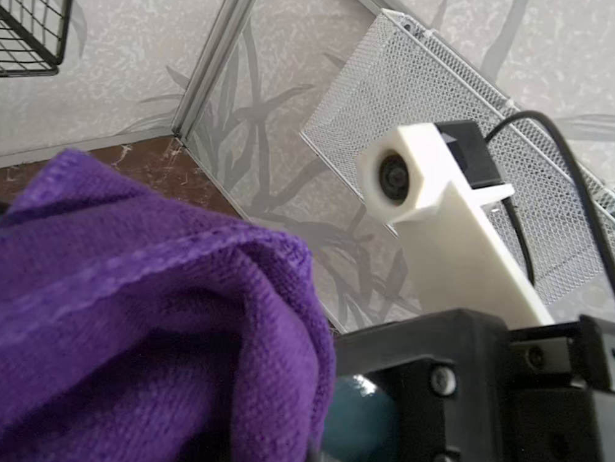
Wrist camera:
### What's nearer the camera in this picture, the surface at (275, 243) or the surface at (484, 433)? Tell me briefly.
The surface at (275, 243), by the look of it.

### Where along the depth axis is the surface at (445, 23), counting from the camera? Tell me briefly.
Depth: 54.7 centimetres.

### Camera distance of the surface at (524, 316)? Tell me briefly.
Maybe 15.4 centimetres.

### Depth reading at the surface at (548, 413)? Tell me briefly.
It's roughly 12.0 centimetres from the lens.

### Checking: how far is the surface at (380, 270) from my camera right now? Tell me briefly.
I'd estimate 69.9 centimetres.

### How far into the scene is the surface at (345, 235), counting from the camera? Tell me briefly.
70.9 centimetres from the camera.

